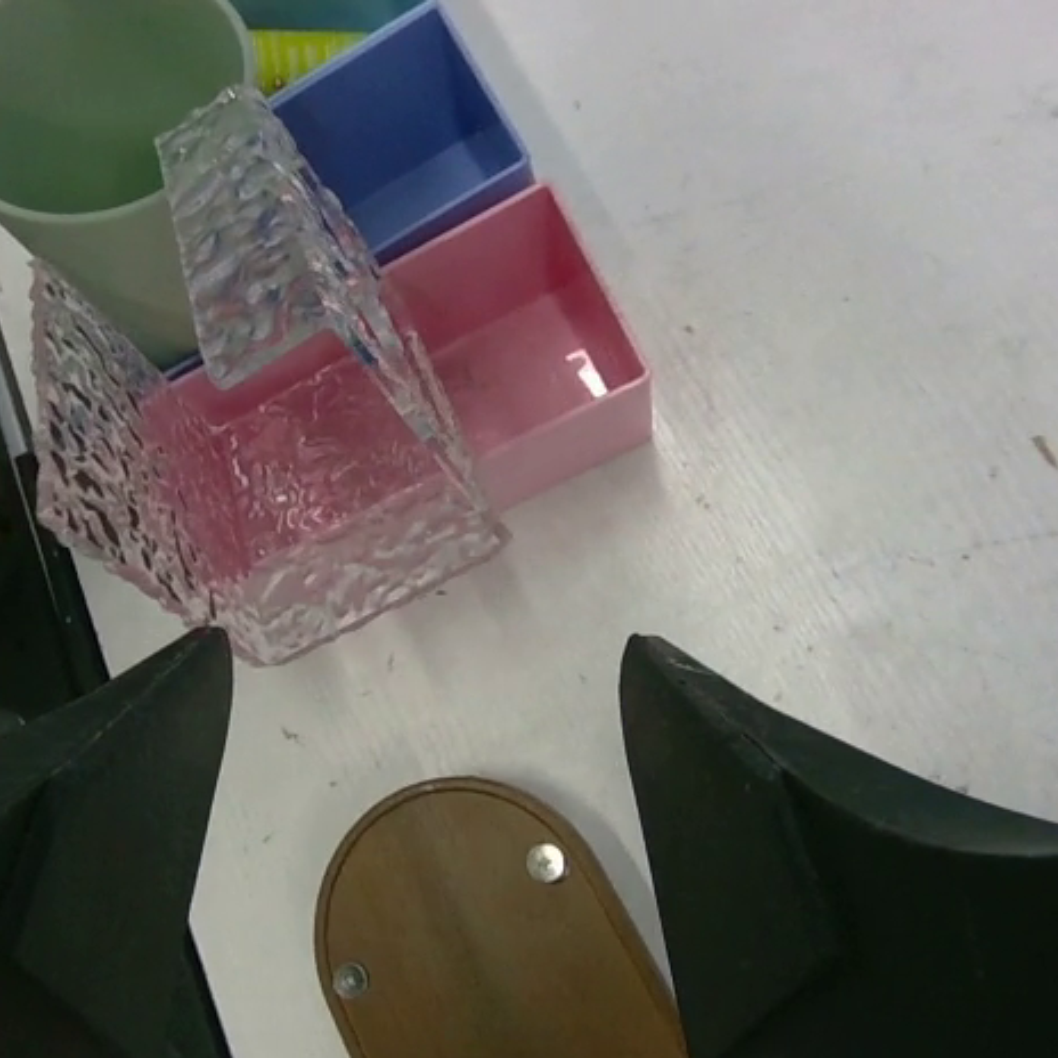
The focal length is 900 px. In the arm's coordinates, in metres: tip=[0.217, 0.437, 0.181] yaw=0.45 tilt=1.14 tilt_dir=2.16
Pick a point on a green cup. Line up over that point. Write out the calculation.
Green cup: pixel (83, 137)
Spot straight below the gripper: (570, 718)
Offset right in the picture ~ -0.125 m
Offset up in the picture ~ 0.167 m
Picture right, in the arm's axes = (cos(yaw), sin(yaw)) = (cos(0.45), sin(0.45)) = (0.900, 0.435)
Picture up, in the arm's axes = (-sin(yaw), cos(yaw)) = (-0.435, 0.900)
Move = offset right * picture right + offset up * picture up = -0.125 * (0.900, 0.435) + 0.167 * (-0.435, 0.900) = (-0.185, 0.096) m
Target = tip + move = (0.217, 0.437) + (-0.185, 0.096) = (0.032, 0.533) m
Length of the move = sqrt((-0.185)**2 + 0.096**2) = 0.208 m
Already lined up (within 0.02 m)? 0.208 >= 0.02, so no
